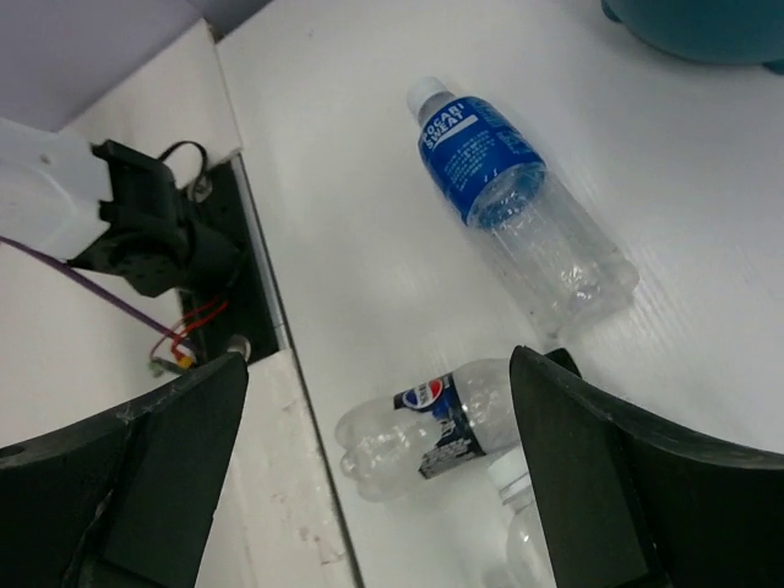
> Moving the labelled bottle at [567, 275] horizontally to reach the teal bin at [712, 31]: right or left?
Right.
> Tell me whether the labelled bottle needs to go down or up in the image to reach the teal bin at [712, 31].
Up.
